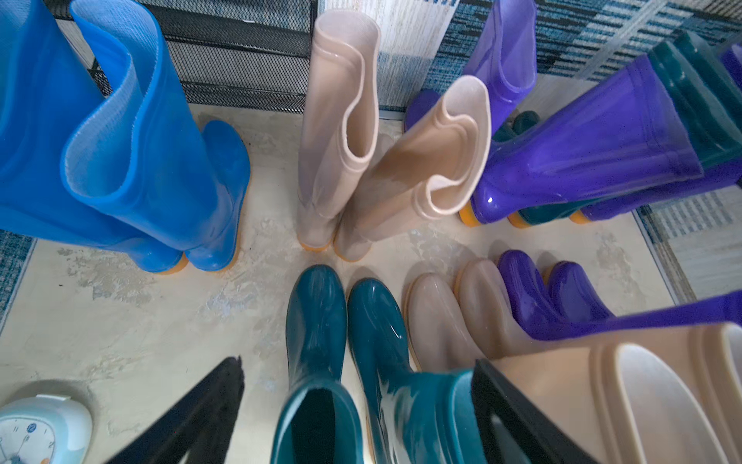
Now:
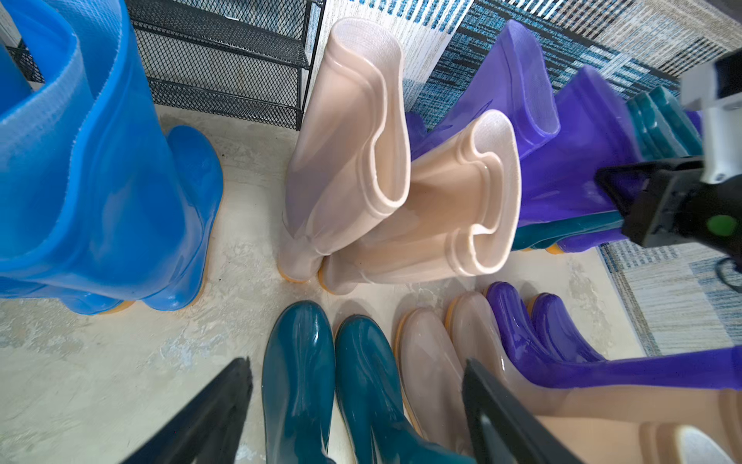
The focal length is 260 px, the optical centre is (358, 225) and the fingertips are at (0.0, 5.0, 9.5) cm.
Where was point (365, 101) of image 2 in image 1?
[350, 80]
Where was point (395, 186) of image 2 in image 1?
[364, 146]
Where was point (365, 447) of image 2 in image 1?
[371, 383]
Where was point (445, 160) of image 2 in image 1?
[427, 127]
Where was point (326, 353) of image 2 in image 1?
[338, 307]
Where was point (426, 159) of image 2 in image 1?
[416, 128]
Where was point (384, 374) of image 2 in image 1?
[389, 325]
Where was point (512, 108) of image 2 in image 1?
[492, 70]
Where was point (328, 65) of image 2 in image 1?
[316, 54]
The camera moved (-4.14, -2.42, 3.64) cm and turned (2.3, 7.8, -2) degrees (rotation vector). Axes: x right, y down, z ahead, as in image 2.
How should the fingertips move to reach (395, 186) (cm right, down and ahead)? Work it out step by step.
Same point in image 1: (364, 146)
Lens distortion: small
Without the rotation = (364, 146) rotated by (-2.3, -7.8, 2) degrees = (331, 157)
Shift in x = 331 - 395 = -64 px
Pixels from centre = 331 - 358 = -27 px
Depth = (focal length * move right - pixels from centre * move ahead) / shift = (260 * (-4.14) - (-27) * 3.64) / (-64) = (-1076.4 - (-98.28)) / (-64) = -978.12 / (-64) = 15.3 cm
Right of the camera: about 2.2 cm
Down from the camera: about -2.1 cm
Offset = (right, down, depth) - fingertips = (2.2, -2.1, 15.3) - (0.0, 5.0, 9.5) = (2.2, -7.1, 5.8) cm
Between the fingers? no
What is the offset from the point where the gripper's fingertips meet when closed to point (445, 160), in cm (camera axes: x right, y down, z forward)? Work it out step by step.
Same point in image 1: (427, 127)
Lens distortion: small
Without the rotation = (427, 127) rotated by (-2.3, -7.8, 2) degrees = (393, 143)
Shift in x = 393 - 445 = -52 px
Pixels from centre = 393 - 358 = 35 px
Depth = (focal length * move right - pixels from centre * move ahead) / shift = (260 * (-4.14) - 35 * 3.64) / (-52) = (-1076.4 - 127.4) / (-52) = -1203.8 / (-52) = 23.1 cm
Right of the camera: about 7.7 cm
Down from the camera: about -5.5 cm
Offset = (right, down, depth) - fingertips = (7.7, -5.5, 23.1) - (0.0, 5.0, 9.5) = (7.7, -10.5, 13.6) cm
Between the fingers? no
